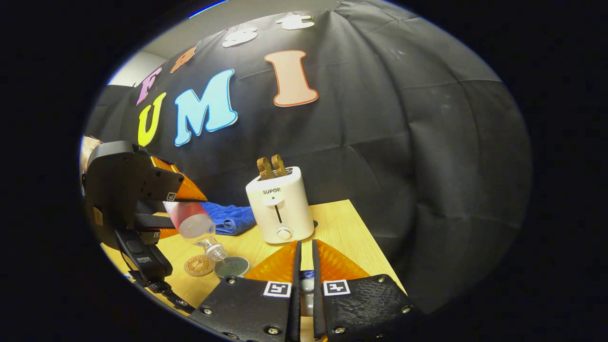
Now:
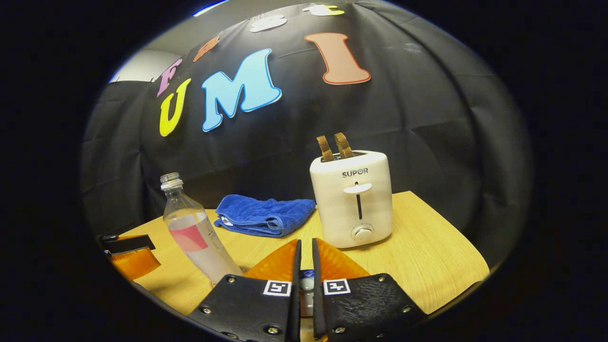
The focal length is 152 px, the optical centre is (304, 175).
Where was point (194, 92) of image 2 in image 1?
[168, 107]
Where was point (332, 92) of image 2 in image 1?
[281, 113]
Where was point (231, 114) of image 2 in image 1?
[197, 132]
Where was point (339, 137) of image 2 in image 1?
[272, 160]
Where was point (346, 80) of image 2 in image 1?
[293, 102]
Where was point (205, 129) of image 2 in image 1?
[177, 144]
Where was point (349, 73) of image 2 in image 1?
[297, 95]
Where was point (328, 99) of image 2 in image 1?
[277, 119]
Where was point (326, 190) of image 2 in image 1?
[255, 202]
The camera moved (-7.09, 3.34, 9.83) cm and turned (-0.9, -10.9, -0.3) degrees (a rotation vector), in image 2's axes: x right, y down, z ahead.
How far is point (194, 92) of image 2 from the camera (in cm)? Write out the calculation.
Same point in image 1: (168, 107)
Lens distortion: too large to triangulate
Depth by eye ≈ 44.8 cm
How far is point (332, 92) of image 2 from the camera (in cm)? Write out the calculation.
Same point in image 1: (281, 113)
Lens distortion: too large to triangulate
Depth by eye ≈ 38.2 cm
